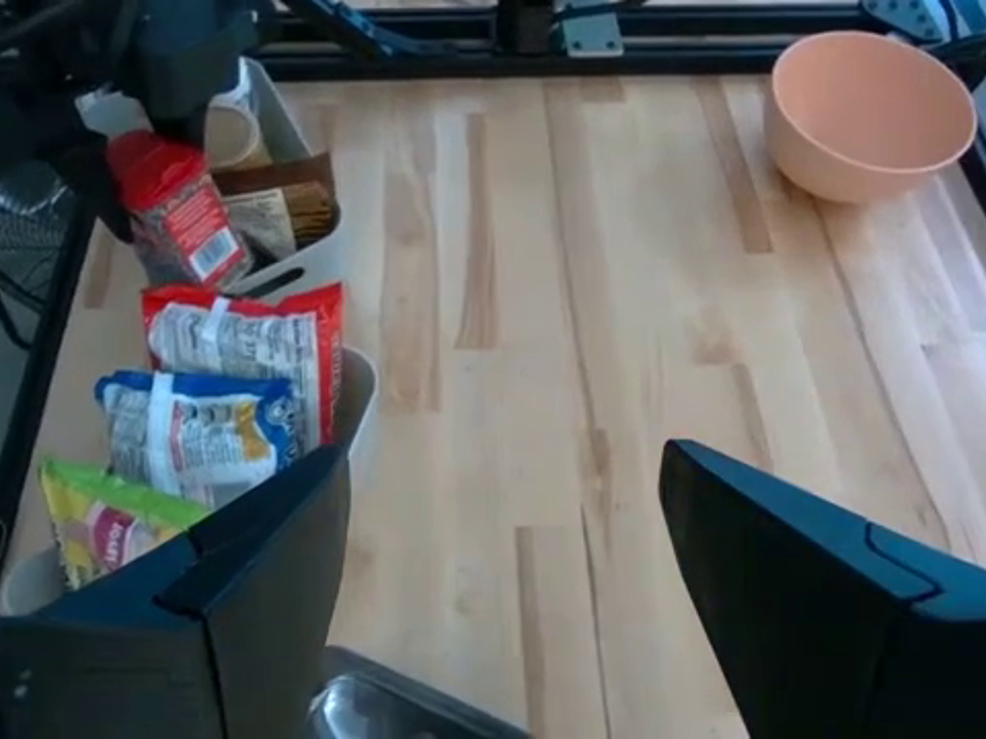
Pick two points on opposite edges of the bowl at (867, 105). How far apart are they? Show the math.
Actual span ≈ 15.2 cm
Edges: (765, 117), (976, 117)
Apparent span = 976 - 765 = 211 px
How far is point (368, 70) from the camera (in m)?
0.600
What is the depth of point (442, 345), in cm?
48.4
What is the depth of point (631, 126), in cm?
58.5
